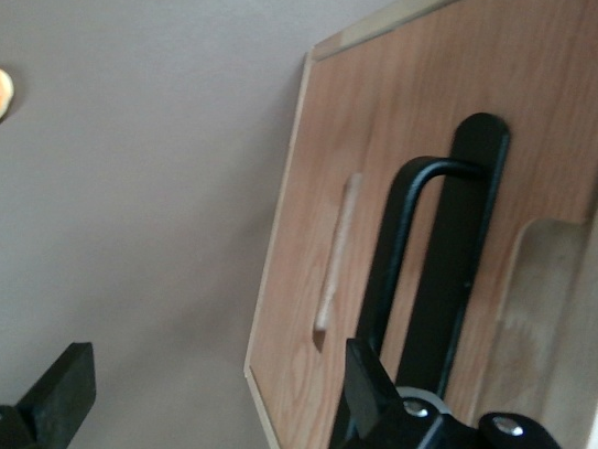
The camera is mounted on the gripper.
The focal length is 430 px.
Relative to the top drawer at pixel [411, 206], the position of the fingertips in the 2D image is lower.
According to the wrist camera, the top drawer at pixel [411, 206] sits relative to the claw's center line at 0.046 meters up.
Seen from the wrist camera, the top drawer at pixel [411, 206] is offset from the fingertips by 0.074 meters right.
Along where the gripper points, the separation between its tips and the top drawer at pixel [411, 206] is 0.007 meters.
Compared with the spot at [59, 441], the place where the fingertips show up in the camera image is higher.
